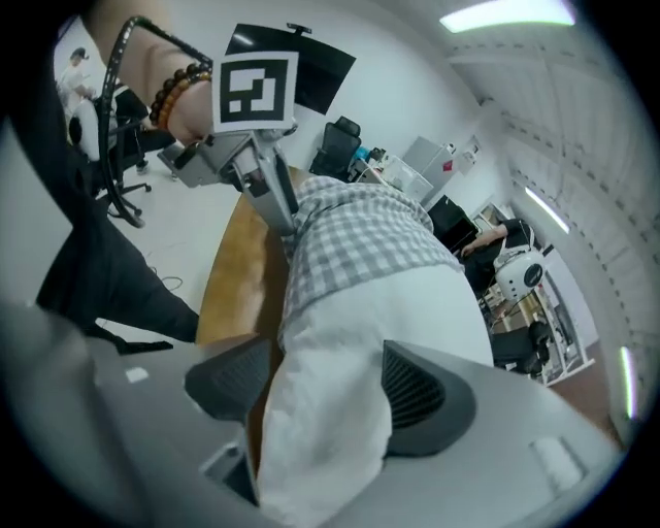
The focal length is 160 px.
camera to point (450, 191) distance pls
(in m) 2.17 m
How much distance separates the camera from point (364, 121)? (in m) 1.51 m
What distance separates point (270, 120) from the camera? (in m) 0.11 m
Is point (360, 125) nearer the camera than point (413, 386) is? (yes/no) no
